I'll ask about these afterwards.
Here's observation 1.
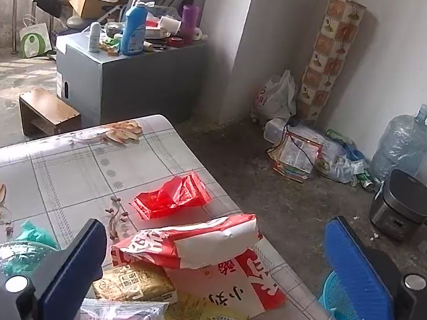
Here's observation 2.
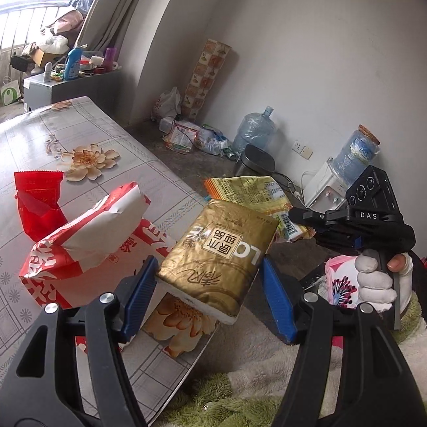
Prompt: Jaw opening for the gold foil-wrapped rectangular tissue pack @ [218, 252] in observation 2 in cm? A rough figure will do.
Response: It measures about 5 centimeters.

